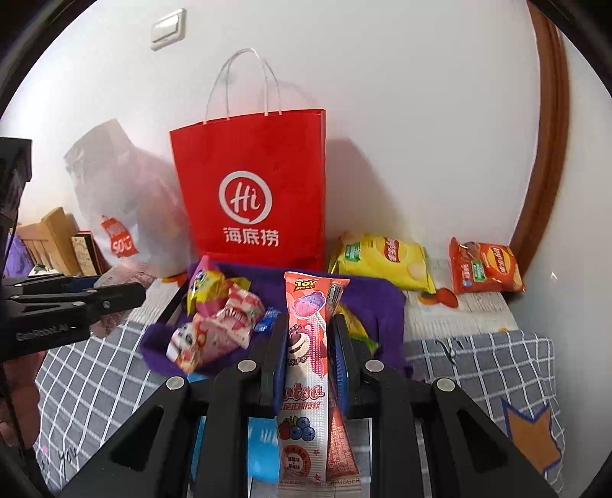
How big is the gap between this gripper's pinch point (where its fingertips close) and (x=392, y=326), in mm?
204

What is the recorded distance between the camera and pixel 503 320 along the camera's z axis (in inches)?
12.33

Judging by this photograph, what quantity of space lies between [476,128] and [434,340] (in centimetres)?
38.0

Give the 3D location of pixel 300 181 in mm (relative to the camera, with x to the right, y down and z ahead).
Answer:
(-13, -102, 292)

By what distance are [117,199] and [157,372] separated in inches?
10.80

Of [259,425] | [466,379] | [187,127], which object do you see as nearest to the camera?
[259,425]

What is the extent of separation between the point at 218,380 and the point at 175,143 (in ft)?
1.113

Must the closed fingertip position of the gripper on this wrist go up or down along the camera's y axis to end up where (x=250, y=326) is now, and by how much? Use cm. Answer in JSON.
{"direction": "down", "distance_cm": 5.3}

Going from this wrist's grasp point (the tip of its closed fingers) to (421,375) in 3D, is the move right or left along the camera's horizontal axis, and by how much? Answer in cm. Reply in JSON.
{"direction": "right", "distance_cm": 14.0}

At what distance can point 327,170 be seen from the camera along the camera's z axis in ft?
1.311

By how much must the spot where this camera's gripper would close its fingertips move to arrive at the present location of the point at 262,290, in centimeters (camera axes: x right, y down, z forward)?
(-7.9, 1.3, 24.7)

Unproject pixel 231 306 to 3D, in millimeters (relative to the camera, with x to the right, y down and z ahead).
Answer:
(-106, 62, 303)

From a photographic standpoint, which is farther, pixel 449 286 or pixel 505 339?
pixel 449 286

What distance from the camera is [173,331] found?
0.289m

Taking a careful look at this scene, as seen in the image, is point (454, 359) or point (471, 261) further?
point (471, 261)

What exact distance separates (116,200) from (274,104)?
0.310m

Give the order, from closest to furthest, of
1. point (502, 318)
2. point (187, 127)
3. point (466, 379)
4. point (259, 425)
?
point (259, 425) < point (466, 379) < point (187, 127) < point (502, 318)

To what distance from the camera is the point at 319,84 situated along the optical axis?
1.014 ft

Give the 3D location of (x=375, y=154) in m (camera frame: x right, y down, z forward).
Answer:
(0.113, -0.186, 0.372)

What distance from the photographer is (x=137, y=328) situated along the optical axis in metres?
0.294

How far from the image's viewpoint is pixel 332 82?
305 mm

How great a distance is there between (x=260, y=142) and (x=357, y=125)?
18.1 cm

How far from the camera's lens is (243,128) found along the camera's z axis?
25.7 centimetres

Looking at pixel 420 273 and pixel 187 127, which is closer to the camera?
pixel 187 127

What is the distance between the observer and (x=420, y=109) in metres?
0.310

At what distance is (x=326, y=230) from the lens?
1.522ft

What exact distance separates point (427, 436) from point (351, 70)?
1.430 feet
